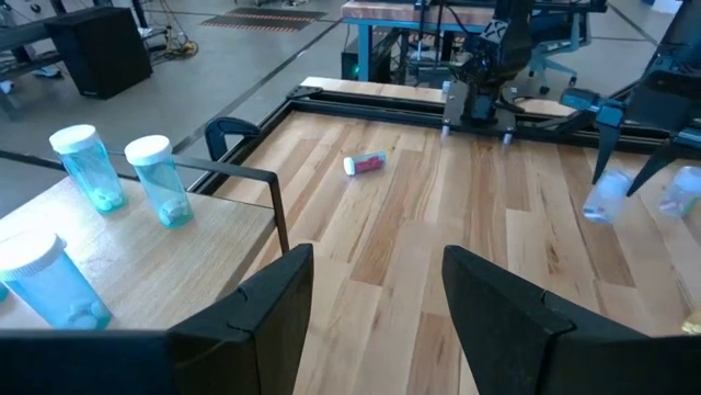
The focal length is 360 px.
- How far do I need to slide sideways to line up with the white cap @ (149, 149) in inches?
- left by 5.5in
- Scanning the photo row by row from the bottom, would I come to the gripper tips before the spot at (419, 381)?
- no
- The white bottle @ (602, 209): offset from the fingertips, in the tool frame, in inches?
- right by 11.7in, then down by 4.0in, then forward by 12.1in
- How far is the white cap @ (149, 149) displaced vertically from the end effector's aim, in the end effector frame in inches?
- up by 0.4in
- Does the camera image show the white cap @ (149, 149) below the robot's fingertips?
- no
